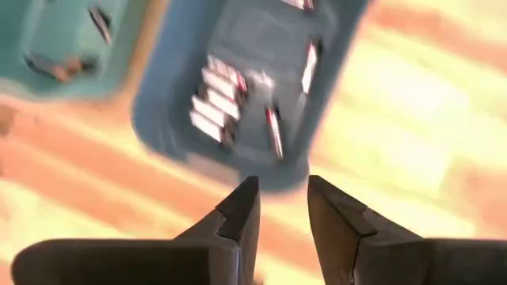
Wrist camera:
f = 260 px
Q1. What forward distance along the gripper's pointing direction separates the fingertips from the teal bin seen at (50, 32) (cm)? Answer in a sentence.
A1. In the gripper's forward direction, the gap from the tips to the teal bin seen at (50, 32) measures 20.1 cm.

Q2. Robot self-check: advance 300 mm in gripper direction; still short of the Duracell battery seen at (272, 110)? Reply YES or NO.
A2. NO

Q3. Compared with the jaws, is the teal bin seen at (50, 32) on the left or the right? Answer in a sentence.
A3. In this image, the teal bin seen at (50, 32) sits on the gripper's left.

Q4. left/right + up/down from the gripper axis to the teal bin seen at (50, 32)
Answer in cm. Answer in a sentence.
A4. Move the gripper 23.1 cm to the left and 7.3 cm up.

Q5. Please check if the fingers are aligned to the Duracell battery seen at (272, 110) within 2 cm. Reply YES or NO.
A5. YES

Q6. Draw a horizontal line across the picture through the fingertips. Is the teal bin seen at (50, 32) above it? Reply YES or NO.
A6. YES.

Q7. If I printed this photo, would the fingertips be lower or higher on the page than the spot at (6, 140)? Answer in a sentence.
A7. In the photo, the fingertips appear lower than the spot at (6, 140).

